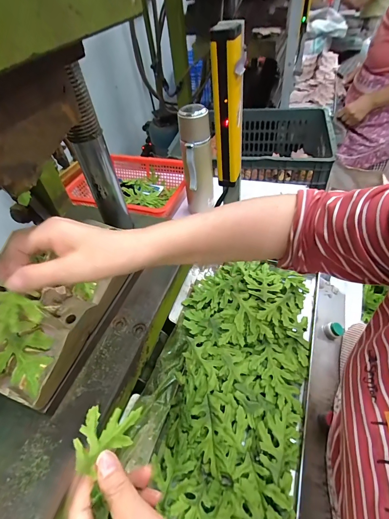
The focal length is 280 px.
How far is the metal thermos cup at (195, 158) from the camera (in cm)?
62.1
